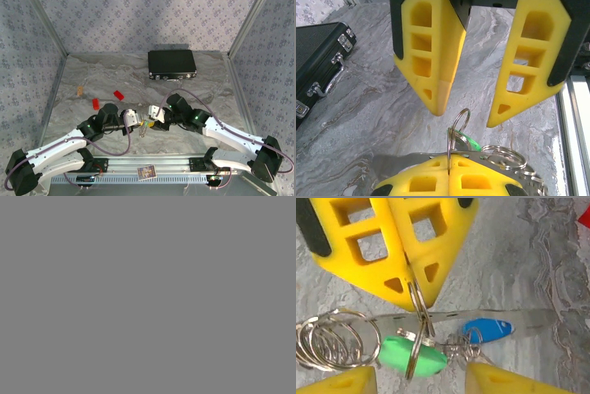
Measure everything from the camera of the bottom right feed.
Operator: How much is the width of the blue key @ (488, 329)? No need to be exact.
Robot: 19 mm
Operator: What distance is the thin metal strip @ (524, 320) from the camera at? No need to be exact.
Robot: 291 mm
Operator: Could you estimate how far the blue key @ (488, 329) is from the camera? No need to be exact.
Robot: 275 mm
